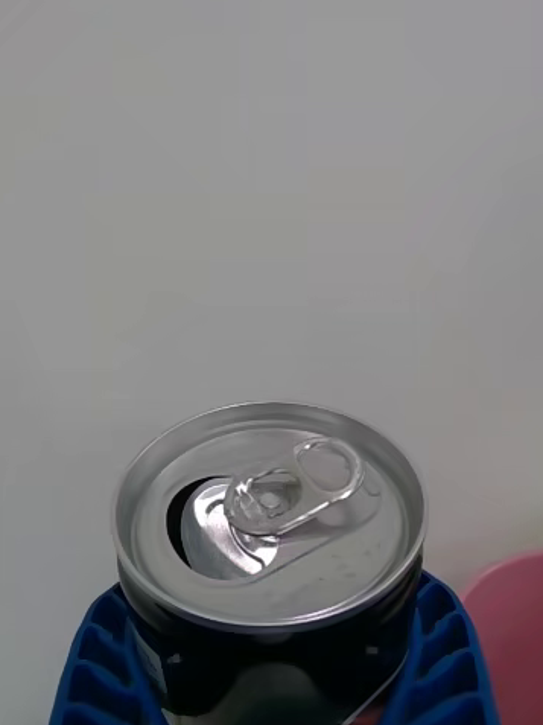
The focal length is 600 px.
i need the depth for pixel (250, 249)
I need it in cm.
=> The z-distance from the camera to pixel (250, 249) is 26.8 cm.
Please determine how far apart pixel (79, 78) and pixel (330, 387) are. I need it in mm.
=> distance from pixel (79, 78) to pixel (330, 387) is roughly 170 mm
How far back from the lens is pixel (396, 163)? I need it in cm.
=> The camera is separated from pixel (396, 163) by 28.0 cm.
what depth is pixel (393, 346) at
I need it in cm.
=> Pixel (393, 346) lies at roughly 30.3 cm from the camera.
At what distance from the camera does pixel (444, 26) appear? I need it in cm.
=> The camera sees pixel (444, 26) at a depth of 27.6 cm.
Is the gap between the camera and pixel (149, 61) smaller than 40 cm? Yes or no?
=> yes
